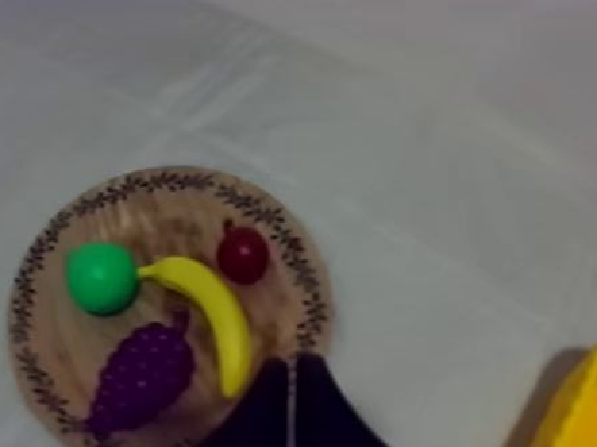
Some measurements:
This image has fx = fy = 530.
Check whether the width of the small red fruit at (242,255) is under 25 millimetres.
1. No 2. Yes
Answer: 1.
What distance is the round wooden board at (157,209) from the camera at?
1. 842 millimetres 2. 504 millimetres
Answer: 2.
What depth does the camera see the banana at (181,274) at?
1. 445 millimetres 2. 637 millimetres 3. 311 millimetres
Answer: 1.
